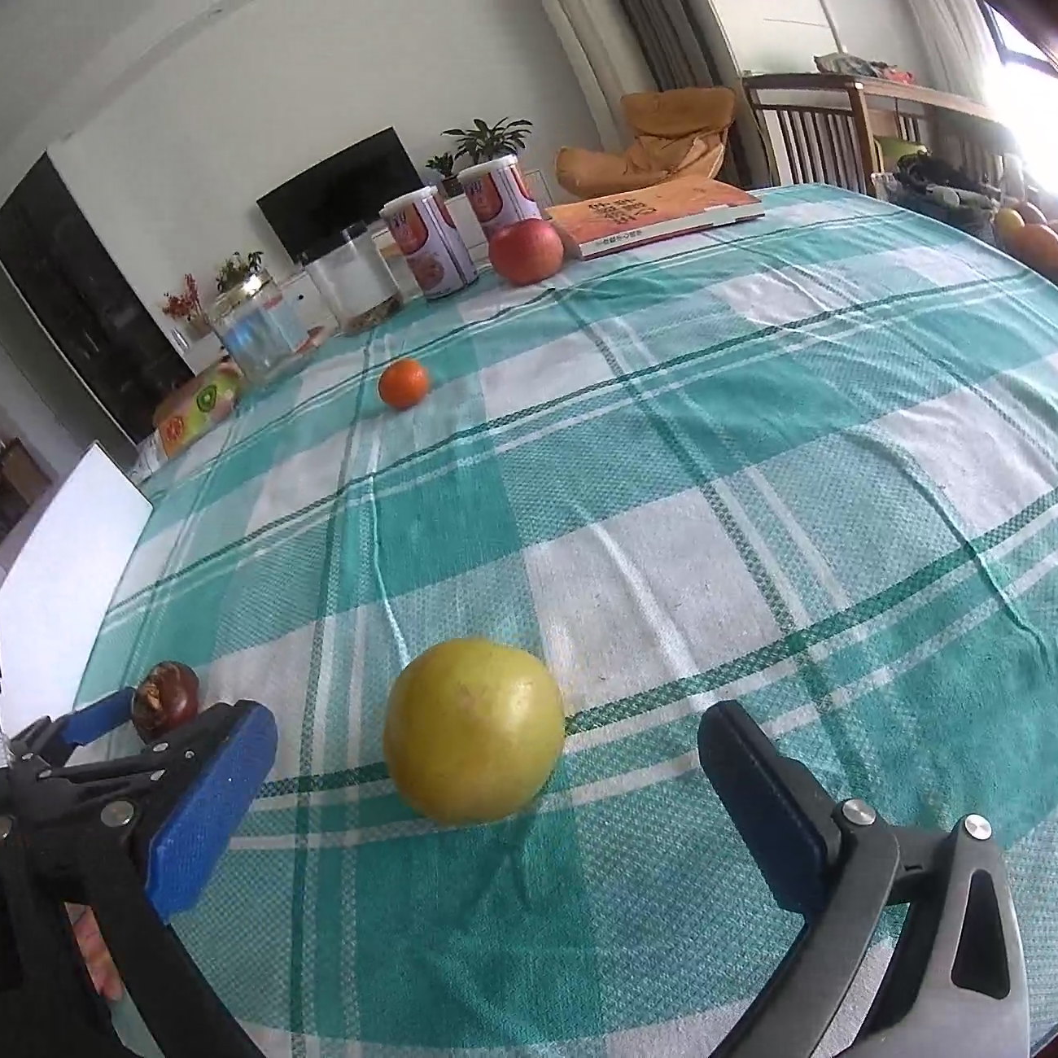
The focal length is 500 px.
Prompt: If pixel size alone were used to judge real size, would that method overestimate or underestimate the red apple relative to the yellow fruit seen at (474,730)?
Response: underestimate

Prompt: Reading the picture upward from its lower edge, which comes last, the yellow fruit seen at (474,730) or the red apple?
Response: the red apple

